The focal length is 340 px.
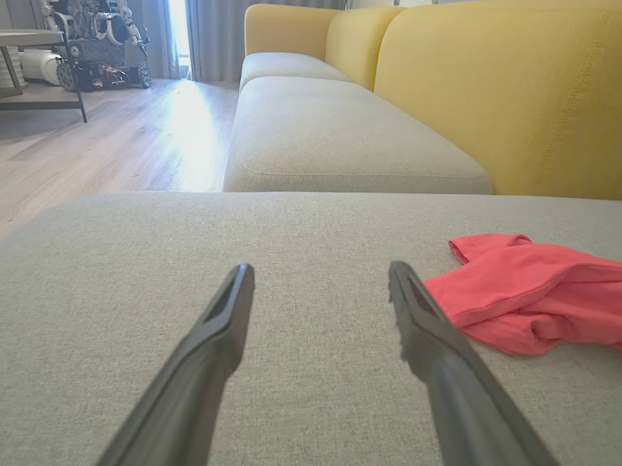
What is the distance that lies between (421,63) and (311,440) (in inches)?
47.92

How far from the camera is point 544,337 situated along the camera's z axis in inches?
9.52

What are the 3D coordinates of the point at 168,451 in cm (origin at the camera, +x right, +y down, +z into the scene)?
(-2.3, 3.6, 5.4)

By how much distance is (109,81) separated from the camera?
2.825 meters

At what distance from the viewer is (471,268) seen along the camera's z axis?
0.272m

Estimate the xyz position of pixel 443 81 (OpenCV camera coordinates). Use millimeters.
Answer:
(387, -443, 989)

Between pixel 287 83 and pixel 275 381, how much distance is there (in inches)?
50.67

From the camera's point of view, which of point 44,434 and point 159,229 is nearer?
point 44,434

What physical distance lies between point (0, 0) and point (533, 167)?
4123 mm

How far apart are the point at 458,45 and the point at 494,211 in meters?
0.696

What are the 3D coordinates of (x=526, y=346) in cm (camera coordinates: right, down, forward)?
(15.4, 8.1, 23.5)

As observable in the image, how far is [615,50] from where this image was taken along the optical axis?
55.3cm

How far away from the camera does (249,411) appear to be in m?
0.201

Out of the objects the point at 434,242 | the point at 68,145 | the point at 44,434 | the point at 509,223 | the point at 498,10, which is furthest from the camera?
the point at 68,145

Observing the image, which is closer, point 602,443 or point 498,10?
point 602,443

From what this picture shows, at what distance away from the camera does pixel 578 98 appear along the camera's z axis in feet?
1.944

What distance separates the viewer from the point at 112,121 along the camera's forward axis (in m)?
2.049

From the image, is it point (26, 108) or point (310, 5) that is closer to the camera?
point (26, 108)

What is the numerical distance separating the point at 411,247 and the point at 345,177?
327mm

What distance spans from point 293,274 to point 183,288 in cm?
9.4

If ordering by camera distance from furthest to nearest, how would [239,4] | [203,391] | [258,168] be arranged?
[239,4] > [258,168] > [203,391]

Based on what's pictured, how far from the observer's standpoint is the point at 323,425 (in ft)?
0.646

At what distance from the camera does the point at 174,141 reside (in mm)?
1805
